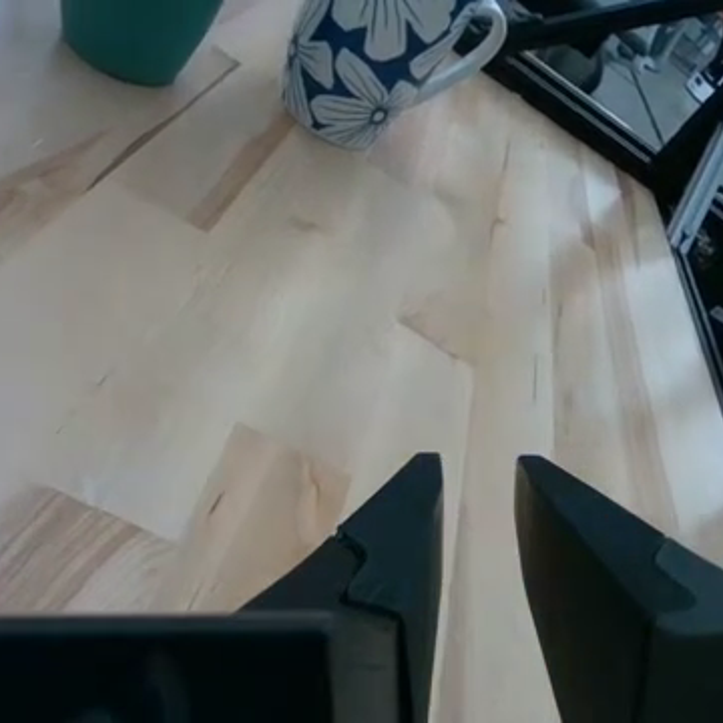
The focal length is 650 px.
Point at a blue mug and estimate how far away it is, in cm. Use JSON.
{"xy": [368, 49], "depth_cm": 32.6}
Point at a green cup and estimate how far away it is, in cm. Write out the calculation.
Position in the image: (137, 37)
Edge pixels: (69, 43), (199, 43)
Apparent size = 199 - 69 = 130 px
True size ≈ 5.6 cm
Distance = focal length * true size / apparent size = 650 * 5.6 / 130 = 28.0 cm
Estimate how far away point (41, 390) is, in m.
0.187
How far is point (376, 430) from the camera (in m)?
0.255
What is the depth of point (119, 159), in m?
0.266
